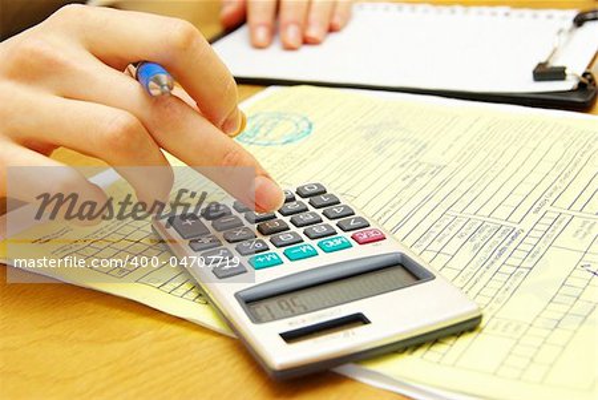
Distance between the calculator near (312, 282) and the calculator display screen near (330, 294) please
(Unit: millimetres)
10 mm
Distance between the calculator keypad near (274, 231) and the grey calculator button near (189, 226) please
(1) 124 mm
(2) 68 mm
(3) 21 mm
(4) 38 mm
4
Is the calculator small enough across to fit a 40 mm opening?
(1) Yes
(2) No
2
Set the gripper width for the blue ballpoint pen: how wide is it, in millimetres?
12 mm
Guess the length of the grey calculator button near (189, 226). (Unit: millimetres)
18 mm
Which thing is bigger actually, the calculator or the calculator keypad?
(1) the calculator
(2) the calculator keypad
1
